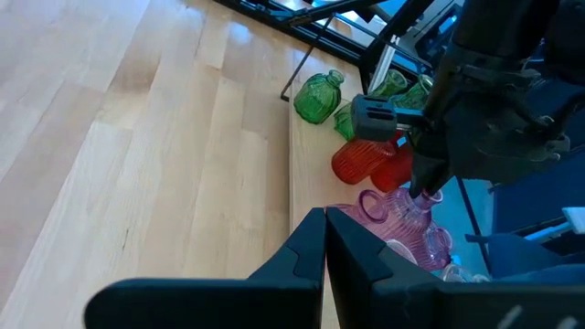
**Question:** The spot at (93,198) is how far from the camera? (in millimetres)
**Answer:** 325 mm

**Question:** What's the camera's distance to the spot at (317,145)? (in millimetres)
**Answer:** 471 mm

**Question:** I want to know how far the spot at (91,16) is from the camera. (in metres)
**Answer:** 0.438 m

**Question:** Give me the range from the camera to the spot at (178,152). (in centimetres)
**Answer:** 40.2 cm

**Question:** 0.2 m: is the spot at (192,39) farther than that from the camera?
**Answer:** yes

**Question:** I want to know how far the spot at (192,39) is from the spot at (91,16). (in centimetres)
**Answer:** 14.7 cm

